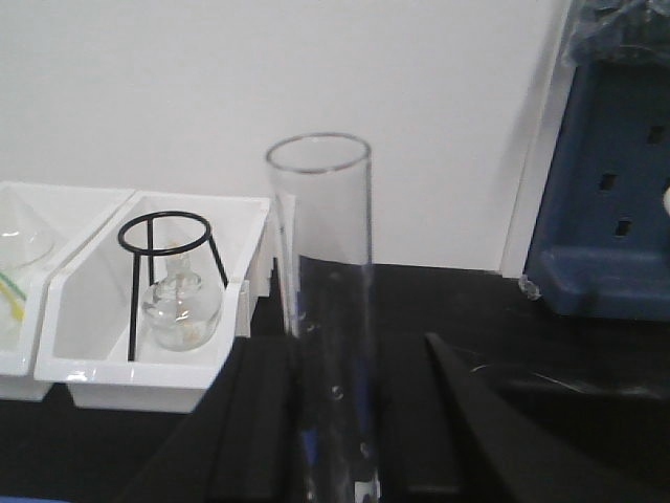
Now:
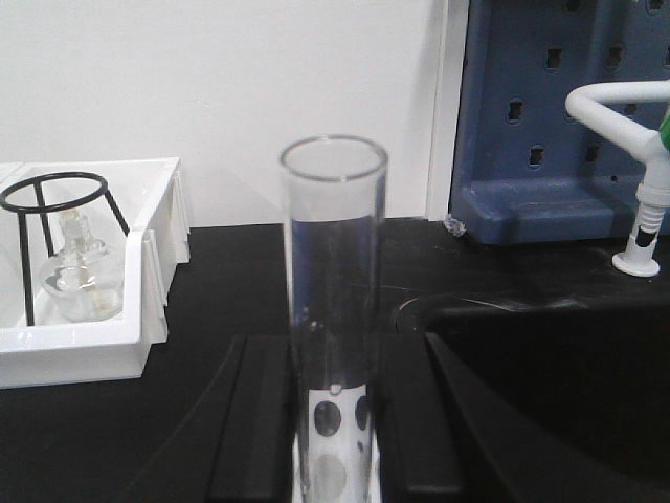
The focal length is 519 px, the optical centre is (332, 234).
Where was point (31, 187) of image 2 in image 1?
[144, 223]
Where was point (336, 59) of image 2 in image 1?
[430, 115]
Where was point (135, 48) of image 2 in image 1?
[243, 93]
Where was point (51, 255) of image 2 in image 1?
[152, 283]
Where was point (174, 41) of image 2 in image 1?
[279, 88]
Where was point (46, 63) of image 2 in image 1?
[162, 99]
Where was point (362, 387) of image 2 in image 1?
moved
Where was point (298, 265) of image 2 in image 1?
moved
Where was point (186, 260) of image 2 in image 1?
[267, 294]
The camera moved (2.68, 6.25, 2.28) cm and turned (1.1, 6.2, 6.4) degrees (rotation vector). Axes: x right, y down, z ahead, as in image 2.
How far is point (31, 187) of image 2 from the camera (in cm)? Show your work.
In image 1: (144, 223)
Lens distortion: small
Without the rotation = (144, 223) rotated by (-1.1, -6.2, -6.4) degrees = (78, 258)
Disparity in y = 258 - 187 = 71 px
Pixels from centre = 258 - 234 = 24 px
Depth = (focal length · move down - pixels from centre · move ahead) / disparity = (519 · 6.25 - 24 · 2.28) / 71 = (3243.75 - 54.72) / 71 = 3189.03 / 71 = 44.9 cm
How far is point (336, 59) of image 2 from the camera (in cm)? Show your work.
In image 1: (430, 115)
Lens distortion: small
Without the rotation = (430, 115) rotated by (-1.1, -6.2, -6.4) degrees = (360, 120)
Disparity in y = 120 - 59 = 61 px
Pixels from centre = 120 - 234 = -114 px
Depth = (focal length · move down - pixels from centre · move ahead) / disparity = (519 · 6.25 - (-114) · 2.28) / 61 = (3243.75 - (-259.92)) / 61 = 3503.67 / 61 = 57.4 cm
